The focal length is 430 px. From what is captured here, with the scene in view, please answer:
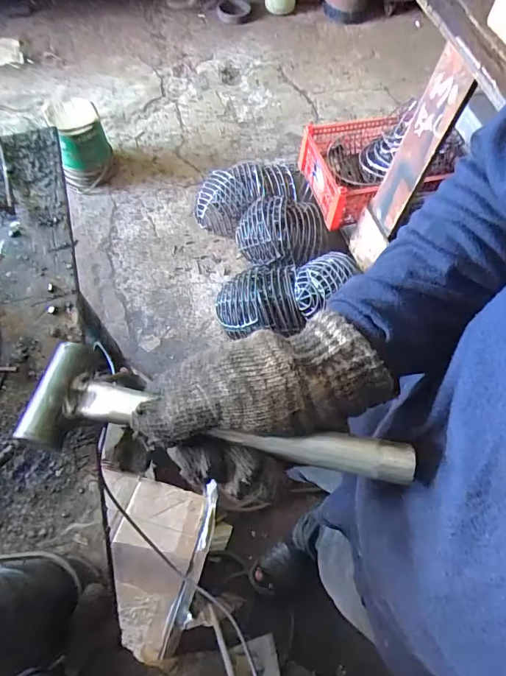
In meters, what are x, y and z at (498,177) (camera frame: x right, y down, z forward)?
(0.153, -0.101, 0.266)

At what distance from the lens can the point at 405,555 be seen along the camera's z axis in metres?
0.258

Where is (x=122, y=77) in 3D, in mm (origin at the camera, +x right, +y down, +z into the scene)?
(-545, -1086, 1775)

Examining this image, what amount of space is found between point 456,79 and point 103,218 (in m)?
1.132

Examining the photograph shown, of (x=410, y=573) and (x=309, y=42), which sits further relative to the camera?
(x=309, y=42)

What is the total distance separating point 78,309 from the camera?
367 millimetres

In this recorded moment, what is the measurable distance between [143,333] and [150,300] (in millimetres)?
118

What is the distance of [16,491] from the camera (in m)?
0.309

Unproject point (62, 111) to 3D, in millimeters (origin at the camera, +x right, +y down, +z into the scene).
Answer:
(-624, -740, 1391)

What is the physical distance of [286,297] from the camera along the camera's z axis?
1234mm

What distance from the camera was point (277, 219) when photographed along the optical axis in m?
1.351

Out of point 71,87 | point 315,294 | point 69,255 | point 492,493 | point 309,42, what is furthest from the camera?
point 309,42

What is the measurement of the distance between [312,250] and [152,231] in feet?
1.856

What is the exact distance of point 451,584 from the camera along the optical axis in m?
0.223

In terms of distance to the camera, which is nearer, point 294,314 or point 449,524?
point 449,524

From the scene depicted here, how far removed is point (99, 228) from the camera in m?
1.468

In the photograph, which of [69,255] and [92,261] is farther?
[92,261]

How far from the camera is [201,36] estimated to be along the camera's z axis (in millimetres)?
1900

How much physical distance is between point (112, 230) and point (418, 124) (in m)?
1.006

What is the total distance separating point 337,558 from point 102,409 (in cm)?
48.3

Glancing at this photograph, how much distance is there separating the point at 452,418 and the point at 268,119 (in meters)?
1.818

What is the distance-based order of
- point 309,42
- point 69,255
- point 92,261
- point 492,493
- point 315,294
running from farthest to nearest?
point 309,42 > point 92,261 > point 315,294 > point 69,255 > point 492,493

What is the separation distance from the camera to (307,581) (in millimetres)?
1049
